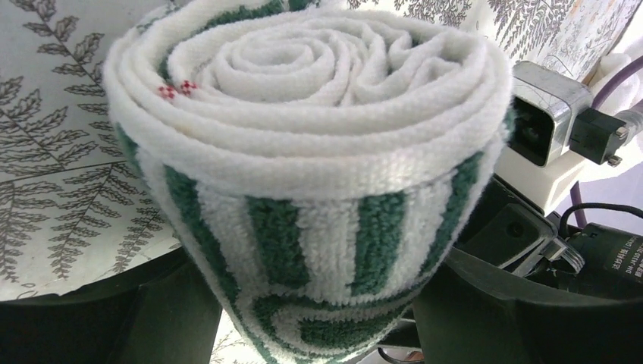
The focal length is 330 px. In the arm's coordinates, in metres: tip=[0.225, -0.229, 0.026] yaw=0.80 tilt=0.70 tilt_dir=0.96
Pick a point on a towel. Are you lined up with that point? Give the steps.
Towel: pixel (311, 117)
Going straight down, the gripper lands at: (284, 196)
Offset right in the image ≈ -0.031 m, after correcting for the viewing angle (in raw pixels, the point is right of the landing spot)
Offset up in the image ≈ 0.090 m
Image right, in the arm's axes = (cos(yaw), sin(yaw)) = (cos(0.80), sin(0.80)) = (0.697, 0.717)
Image up, in the arm's axes = (-sin(yaw), cos(yaw)) = (-0.717, 0.697)
Move = offset right · image right + offset up · image up = -0.031 · (0.697, 0.717) + 0.090 · (-0.717, 0.697) = (-0.086, 0.041) m
New position = tip + move = (0.225, -0.229) + (-0.086, 0.041) = (0.139, -0.188) m
Length of the move = √((-0.086)² + 0.041²) = 0.095 m
Lined up (within 0.02 m)? 0.095 ≥ 0.02, so no
